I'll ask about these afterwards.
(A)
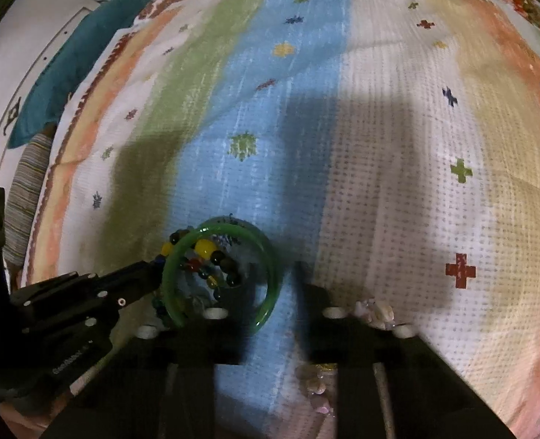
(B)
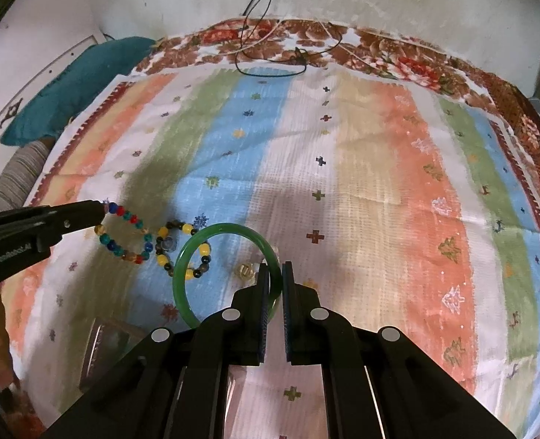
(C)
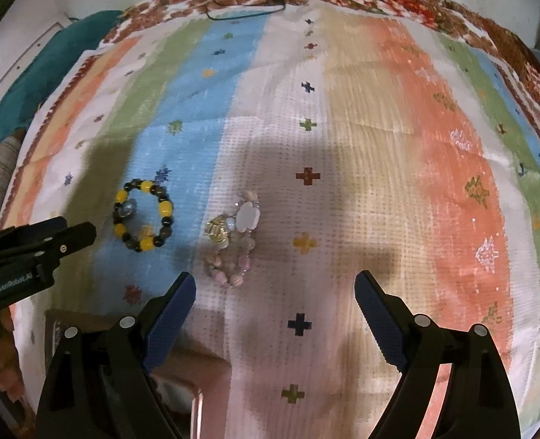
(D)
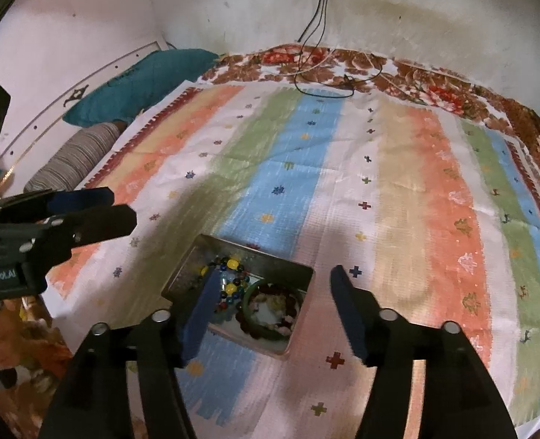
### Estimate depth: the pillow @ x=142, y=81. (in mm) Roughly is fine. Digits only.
644

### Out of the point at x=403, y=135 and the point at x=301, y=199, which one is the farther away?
point at x=403, y=135

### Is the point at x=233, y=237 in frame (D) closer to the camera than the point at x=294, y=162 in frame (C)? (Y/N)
N.

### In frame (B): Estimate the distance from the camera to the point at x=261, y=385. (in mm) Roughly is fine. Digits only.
173

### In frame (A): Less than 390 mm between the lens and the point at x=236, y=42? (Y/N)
Y.

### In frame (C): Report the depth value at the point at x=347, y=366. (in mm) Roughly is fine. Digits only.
128

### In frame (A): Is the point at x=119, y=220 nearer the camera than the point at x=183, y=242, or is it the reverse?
point at x=183, y=242

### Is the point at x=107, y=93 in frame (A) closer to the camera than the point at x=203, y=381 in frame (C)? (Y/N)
N.

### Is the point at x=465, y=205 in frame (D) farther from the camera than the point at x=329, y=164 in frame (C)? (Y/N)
Y.

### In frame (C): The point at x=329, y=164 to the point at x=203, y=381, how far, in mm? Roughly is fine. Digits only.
182

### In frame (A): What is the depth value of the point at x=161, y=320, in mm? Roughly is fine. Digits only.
138

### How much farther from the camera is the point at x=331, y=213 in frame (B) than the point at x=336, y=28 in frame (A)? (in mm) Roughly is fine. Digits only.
111

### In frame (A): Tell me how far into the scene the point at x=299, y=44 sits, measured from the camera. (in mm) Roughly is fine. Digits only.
159

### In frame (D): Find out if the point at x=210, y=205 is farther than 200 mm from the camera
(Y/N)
Y.

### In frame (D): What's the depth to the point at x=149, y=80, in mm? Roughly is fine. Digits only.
660

